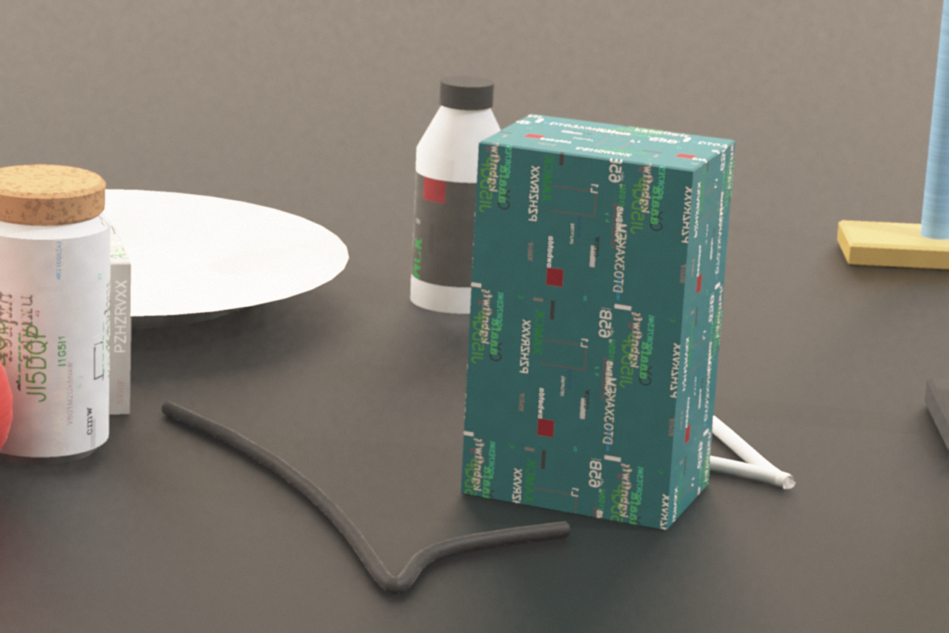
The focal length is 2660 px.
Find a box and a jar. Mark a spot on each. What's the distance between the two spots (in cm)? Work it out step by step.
Box: at (595, 318), depth ≈ 115.5 cm
Jar: at (55, 311), depth ≈ 118.5 cm
Difference across the image ≈ 24.0 cm
Depth difference = 118.5 - 115.5 = 3.0 cm
Straight-line distance = sqrt(difference across the image^2 + depth difference^2) = sqrt(24.0^2 + 3.0^2) = 24.2 cm
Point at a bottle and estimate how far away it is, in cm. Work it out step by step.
Position in the image: (449, 194)
Edges: (430, 309), (469, 76)
Span in pixels = sqrt((469 - 430)^2 + (309 - 76)^2) = 236 px
Actual span ≈ 13.1 cm
Depth = focal length * actual span / span in pixels = 2660 * 13.1 / 236 = 147.7 cm
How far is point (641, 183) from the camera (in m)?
1.132
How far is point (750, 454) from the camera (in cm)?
125.4
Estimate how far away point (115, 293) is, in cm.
126.4
